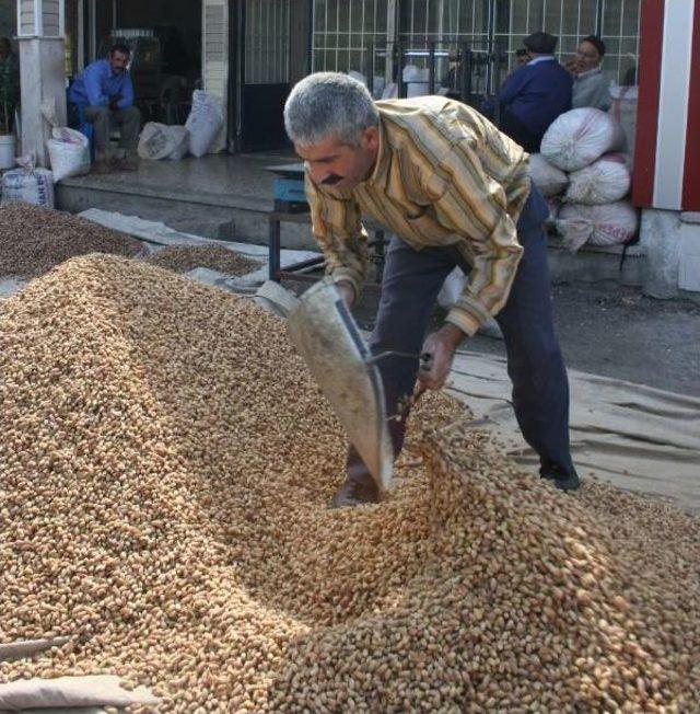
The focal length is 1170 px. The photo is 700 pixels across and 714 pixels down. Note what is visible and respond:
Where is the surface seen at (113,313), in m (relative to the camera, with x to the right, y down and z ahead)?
(-0.81, -0.15, 3.96)

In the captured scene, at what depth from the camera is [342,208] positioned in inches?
122

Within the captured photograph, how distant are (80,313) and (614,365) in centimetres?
246

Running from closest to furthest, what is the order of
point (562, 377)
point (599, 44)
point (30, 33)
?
point (562, 377) < point (599, 44) < point (30, 33)

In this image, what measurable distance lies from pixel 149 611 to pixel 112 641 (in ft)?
0.35

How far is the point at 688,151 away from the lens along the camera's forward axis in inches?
239

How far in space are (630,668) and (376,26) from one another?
27.2ft

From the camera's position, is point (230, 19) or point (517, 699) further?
point (230, 19)

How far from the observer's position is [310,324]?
2.62 meters

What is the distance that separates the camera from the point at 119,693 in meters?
2.46

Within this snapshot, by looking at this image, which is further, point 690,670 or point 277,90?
point 277,90

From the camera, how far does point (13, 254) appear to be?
7.28m

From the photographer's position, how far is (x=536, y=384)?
3.28m

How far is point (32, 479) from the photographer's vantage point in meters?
3.13

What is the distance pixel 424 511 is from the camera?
277 cm

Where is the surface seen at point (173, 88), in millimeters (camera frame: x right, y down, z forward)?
(-1789, -2719, 11797)

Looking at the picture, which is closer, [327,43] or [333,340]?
[333,340]

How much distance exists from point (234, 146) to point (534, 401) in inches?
304

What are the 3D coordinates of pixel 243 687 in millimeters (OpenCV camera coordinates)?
(-220, 680, 2402)

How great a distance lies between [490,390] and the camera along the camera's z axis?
4.48 metres

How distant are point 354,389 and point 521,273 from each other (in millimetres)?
828

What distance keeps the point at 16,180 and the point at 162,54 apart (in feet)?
13.8

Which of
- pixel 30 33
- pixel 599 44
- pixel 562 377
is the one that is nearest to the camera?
pixel 562 377
